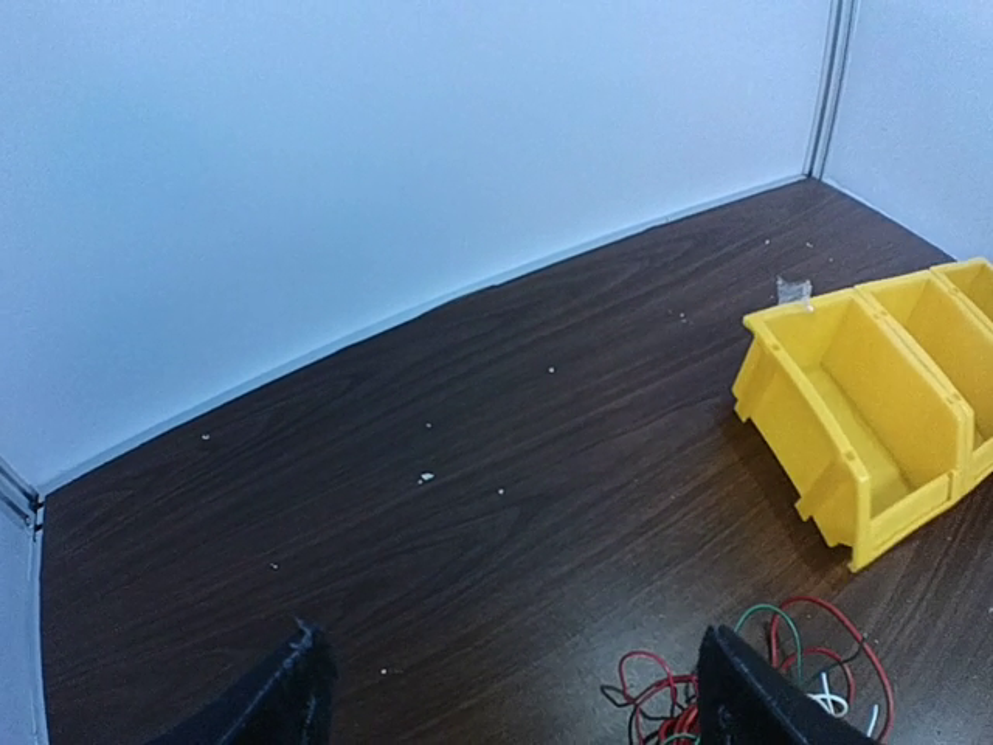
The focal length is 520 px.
Report the distance the yellow tray at (863,384) lies ahead of the fingertips along the gripper's heading. Use mm. Roughly is fine. Leave out the unit.

270

Operator question: is the yellow tray at (863,384) to the gripper's left in this view?

no

